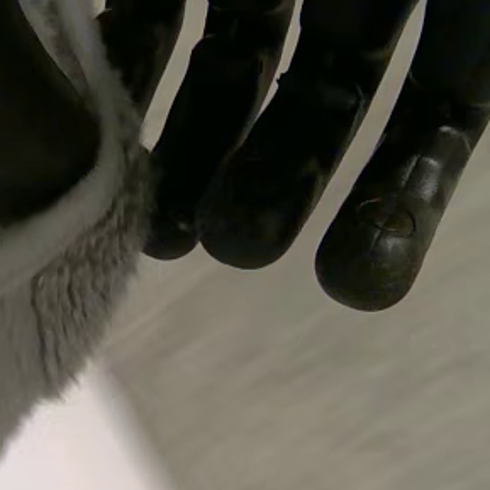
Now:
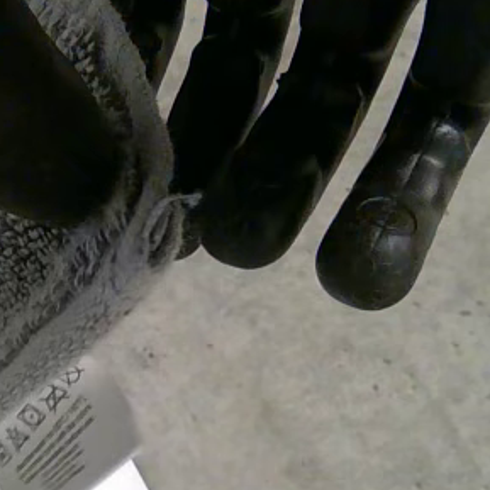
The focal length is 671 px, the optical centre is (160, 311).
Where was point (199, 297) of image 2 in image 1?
[313, 433]
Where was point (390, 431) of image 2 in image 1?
out of view
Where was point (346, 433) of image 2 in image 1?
out of view
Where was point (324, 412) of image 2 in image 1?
out of view
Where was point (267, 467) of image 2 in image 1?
out of view
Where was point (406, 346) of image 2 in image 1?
out of view
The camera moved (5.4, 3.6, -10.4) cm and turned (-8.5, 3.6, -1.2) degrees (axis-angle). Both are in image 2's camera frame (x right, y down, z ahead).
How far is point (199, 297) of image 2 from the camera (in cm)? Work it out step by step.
In image 1: (313, 433)
Lens distortion: small
With the camera's turn undone = (313, 433) rotated by (8.5, -3.6, 1.2) degrees = (266, 334)
Parallax in x = 266 - 199 = 67 px
Pixels from centre = 266 - 160 = 106 px
Depth = (focal length · move right - pixels from centre · move ahead) / parallax = (671 · 5.4 - 106 · (-10.4)) / 67 = (3623.4 - (-1102.4)) / 67 = 4725.8 / 67 = 70.5 cm
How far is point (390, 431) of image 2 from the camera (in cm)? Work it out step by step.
In image 1: out of view, so can't triangulate
Depth by eye ≈ 63.5 cm
